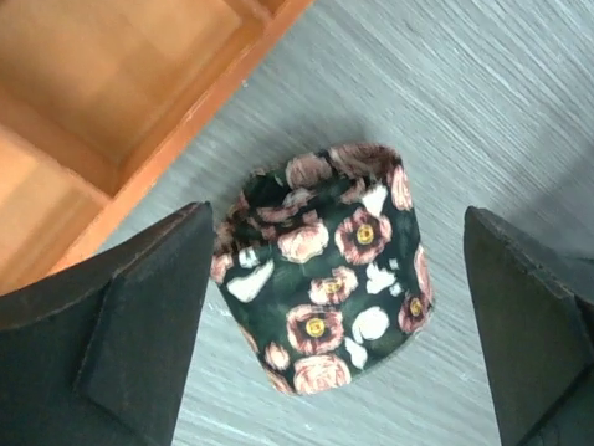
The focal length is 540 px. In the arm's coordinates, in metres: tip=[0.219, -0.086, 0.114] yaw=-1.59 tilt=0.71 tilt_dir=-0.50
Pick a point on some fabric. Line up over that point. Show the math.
Fabric: at (317, 267)
Going straight down, the gripper lands at: (254, 141)
Error right in the image ≈ 0.011 m
Error up in the image ≈ -0.041 m
Image right, in the arm's axes = (cos(yaw), sin(yaw)) = (cos(-1.59), sin(-1.59)) = (-0.019, -1.000)
Image up, in the arm's axes = (-sin(yaw), cos(yaw)) = (1.000, -0.019)
Move = error right × image right + error up × image up = 0.011 × (-0.019, -1.000) + (-0.041) × (1.000, -0.019) = (-0.041, -0.010) m
Target = tip + move = (0.219, -0.086) + (-0.041, -0.010) = (0.178, -0.096) m
Distance to move = √((-0.041)² + (-0.010)²) = 0.042 m
Lined up already (within 0.02 m)? 0.042 ≥ 0.02, so no
